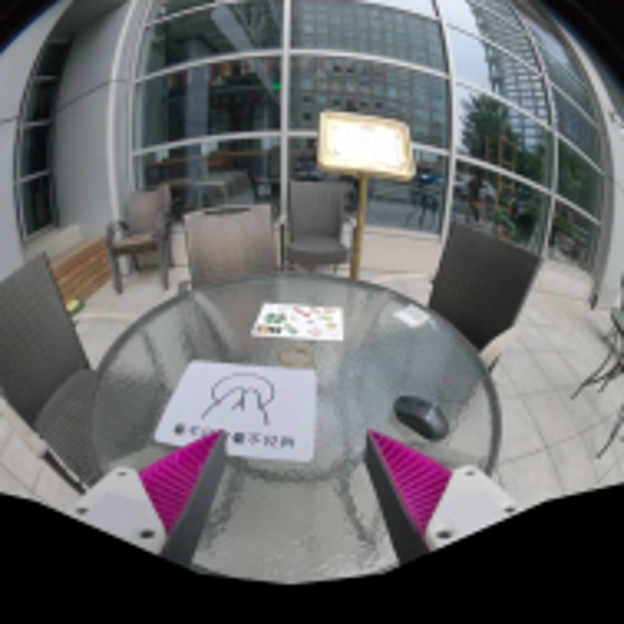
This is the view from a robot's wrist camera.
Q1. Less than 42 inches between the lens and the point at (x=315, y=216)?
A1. no

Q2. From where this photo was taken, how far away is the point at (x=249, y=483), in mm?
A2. 356 millimeters or so.

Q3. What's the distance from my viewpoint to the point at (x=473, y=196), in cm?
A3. I'd estimate 289.0 centimeters.

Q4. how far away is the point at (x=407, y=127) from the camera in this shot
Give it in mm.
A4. Estimated at 1134 millimeters.

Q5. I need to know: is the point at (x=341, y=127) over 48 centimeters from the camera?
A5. yes

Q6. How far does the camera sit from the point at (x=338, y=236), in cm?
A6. Roughly 273.7 centimeters from the viewpoint.

